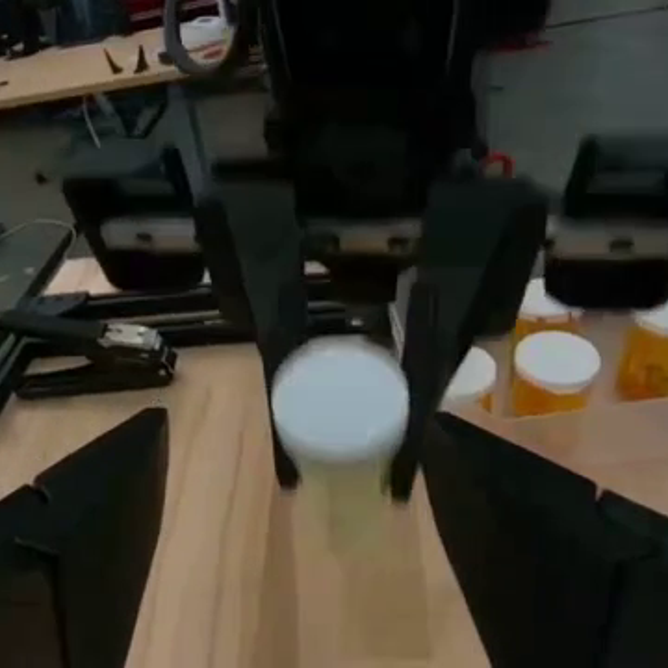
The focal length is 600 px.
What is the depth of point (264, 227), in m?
0.159
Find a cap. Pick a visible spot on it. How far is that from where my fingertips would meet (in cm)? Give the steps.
Where the fingertips would meet: pixel (307, 445), depth ≈ 11.0 cm
Cap: pixel (342, 390), depth ≈ 11.1 cm
Forward = object depth - fingertip depth = 11.1 - 11.0 = 0.1 cm
Right of the fingertips ≈ 0.7 cm
Down from the fingertips ≈ -1.0 cm
Distance = √(forward² + right² + down²) = √(0.1² + 0.7² + (-1.0)²) = 1.2 cm
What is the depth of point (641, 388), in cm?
38.8
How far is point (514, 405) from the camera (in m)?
0.360
